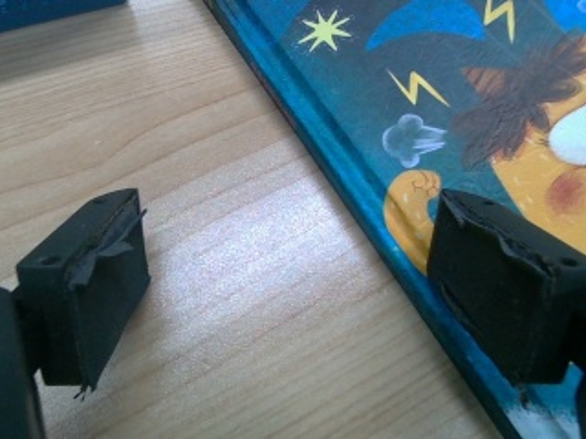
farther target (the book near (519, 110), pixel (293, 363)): the book near (519, 110)
